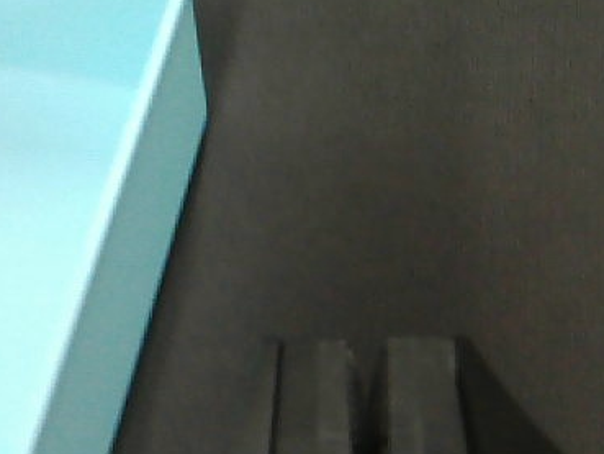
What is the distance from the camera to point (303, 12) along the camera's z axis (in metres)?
0.359

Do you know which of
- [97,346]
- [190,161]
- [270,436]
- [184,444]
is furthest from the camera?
[190,161]

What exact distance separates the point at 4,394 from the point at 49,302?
0.119 ft

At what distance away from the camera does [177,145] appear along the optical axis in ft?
0.988

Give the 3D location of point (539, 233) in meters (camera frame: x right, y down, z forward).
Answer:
(0.094, 0.003, 0.316)

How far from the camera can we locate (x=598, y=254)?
0.313 meters

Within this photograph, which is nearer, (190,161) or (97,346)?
(97,346)

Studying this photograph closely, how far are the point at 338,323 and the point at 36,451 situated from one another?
122 millimetres

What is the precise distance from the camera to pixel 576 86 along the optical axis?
0.337m

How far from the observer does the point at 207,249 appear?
322 mm

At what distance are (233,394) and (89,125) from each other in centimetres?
13.1

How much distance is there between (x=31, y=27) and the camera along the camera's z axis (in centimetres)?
33.6

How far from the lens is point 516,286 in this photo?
309 mm

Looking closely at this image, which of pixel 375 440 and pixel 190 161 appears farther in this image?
pixel 190 161

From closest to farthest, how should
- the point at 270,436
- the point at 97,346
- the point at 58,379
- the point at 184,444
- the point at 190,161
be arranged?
1. the point at 270,436
2. the point at 58,379
3. the point at 97,346
4. the point at 184,444
5. the point at 190,161

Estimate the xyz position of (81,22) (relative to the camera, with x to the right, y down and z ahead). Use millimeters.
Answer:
(-88, -82, 328)

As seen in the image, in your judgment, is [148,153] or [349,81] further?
[349,81]

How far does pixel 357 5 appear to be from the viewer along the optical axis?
359mm

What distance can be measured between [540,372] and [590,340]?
0.023m

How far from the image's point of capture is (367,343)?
305mm

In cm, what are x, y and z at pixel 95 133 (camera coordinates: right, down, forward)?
(-8.7, -4.0, 35.0)

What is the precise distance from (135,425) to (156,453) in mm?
13

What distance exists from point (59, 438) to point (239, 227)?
112 mm
